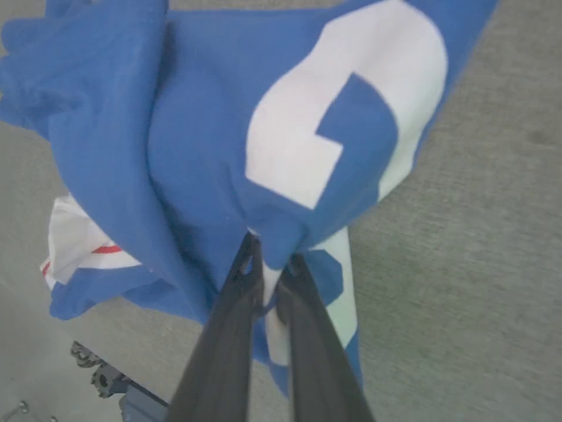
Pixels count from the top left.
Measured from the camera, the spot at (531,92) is 0.094 m away.
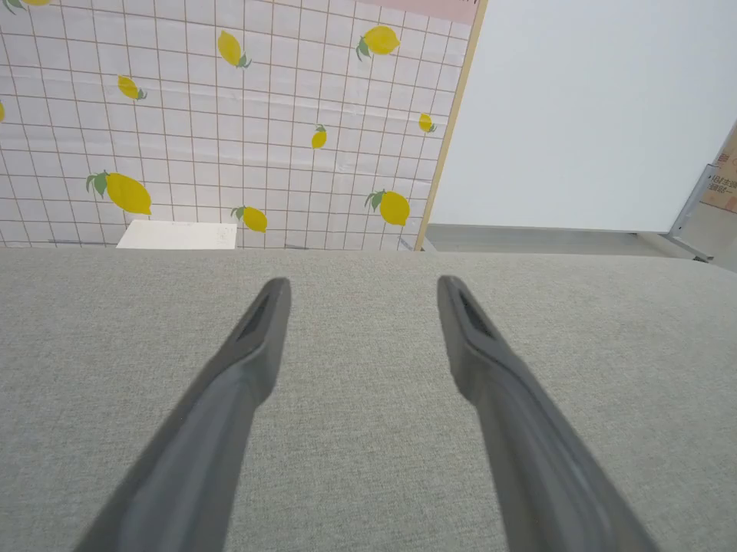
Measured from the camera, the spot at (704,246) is 1.530 m away.
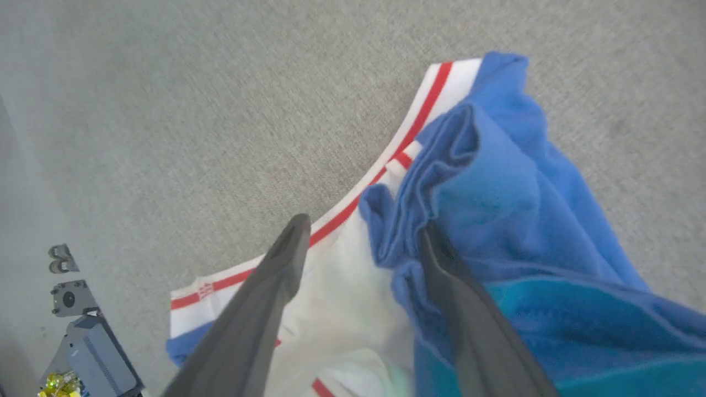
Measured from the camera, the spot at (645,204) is 0.111 m away.
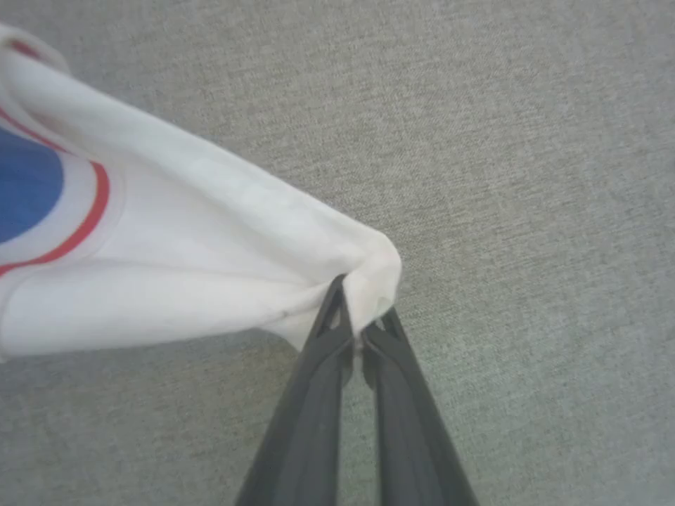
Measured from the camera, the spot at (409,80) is 0.125 m away.
